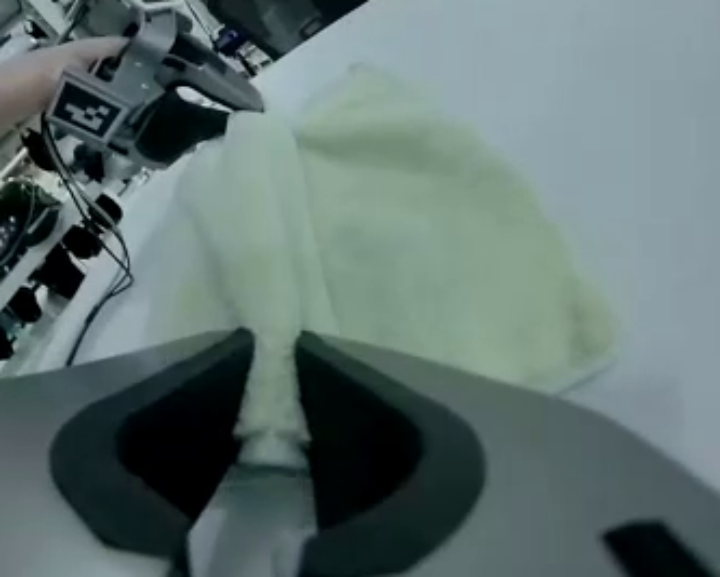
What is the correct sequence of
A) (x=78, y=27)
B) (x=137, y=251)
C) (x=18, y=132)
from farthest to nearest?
(x=18, y=132), (x=137, y=251), (x=78, y=27)

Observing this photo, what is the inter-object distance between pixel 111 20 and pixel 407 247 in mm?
297

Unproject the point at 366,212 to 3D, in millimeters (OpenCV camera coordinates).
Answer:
(4, -33, 147)

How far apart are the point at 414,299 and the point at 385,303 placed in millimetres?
11

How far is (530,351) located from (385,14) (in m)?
0.432

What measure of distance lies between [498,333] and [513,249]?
0.033 m

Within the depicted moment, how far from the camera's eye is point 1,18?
0.491 metres

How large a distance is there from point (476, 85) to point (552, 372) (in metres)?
0.171

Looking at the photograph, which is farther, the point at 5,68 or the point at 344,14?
the point at 344,14

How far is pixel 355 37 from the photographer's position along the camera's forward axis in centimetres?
34.2

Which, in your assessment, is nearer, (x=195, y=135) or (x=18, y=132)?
(x=195, y=135)

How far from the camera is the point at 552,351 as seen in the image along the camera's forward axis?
11.5 centimetres

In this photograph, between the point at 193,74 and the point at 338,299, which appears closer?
the point at 338,299

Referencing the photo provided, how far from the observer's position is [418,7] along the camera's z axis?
0.972 ft

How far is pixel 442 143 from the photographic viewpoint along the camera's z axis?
0.152 m

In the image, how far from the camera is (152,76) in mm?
169

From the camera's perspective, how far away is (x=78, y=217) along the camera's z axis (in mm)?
800

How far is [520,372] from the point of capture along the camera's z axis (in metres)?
0.117

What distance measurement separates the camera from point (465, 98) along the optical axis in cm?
18.4

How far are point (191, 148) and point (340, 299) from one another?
0.220 metres

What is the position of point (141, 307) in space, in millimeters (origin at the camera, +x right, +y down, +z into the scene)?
(-175, 26, 237)

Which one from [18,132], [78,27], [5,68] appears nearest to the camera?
[5,68]

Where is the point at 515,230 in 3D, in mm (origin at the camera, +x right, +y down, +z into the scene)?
(63, -21, 132)
